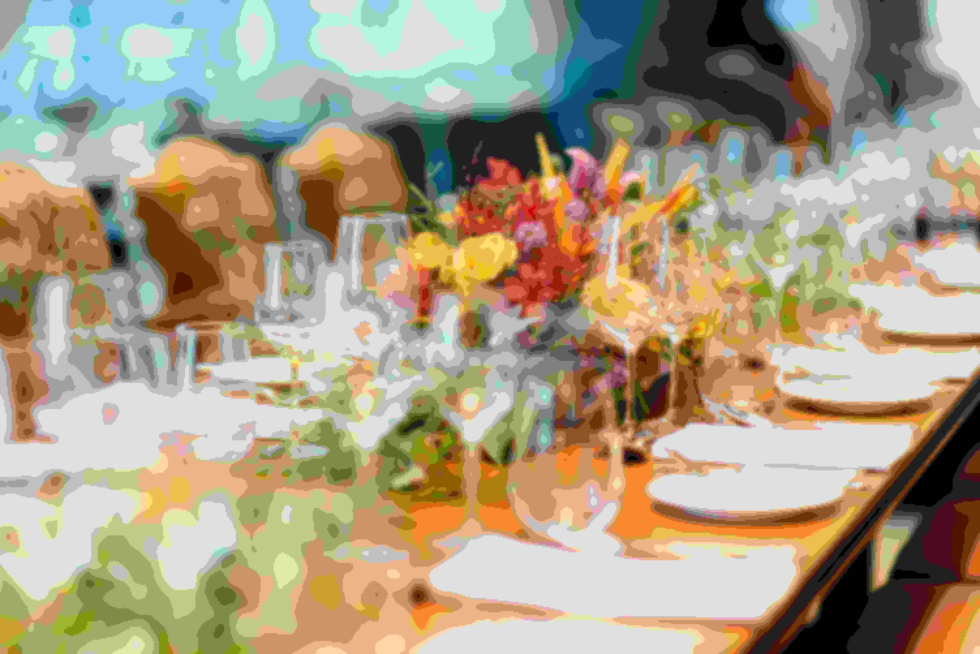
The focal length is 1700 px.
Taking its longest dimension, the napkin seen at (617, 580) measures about 0.3 m.
